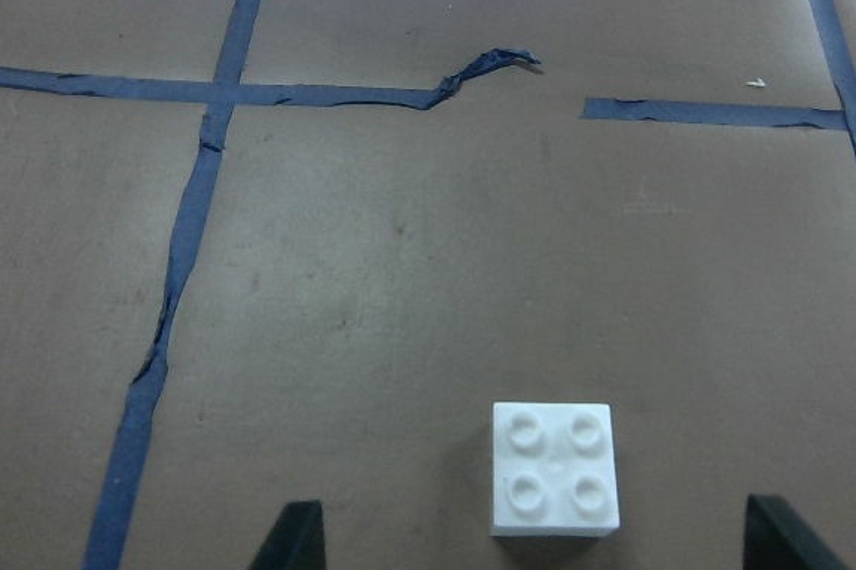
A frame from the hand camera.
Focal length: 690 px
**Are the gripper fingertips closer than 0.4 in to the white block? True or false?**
False.

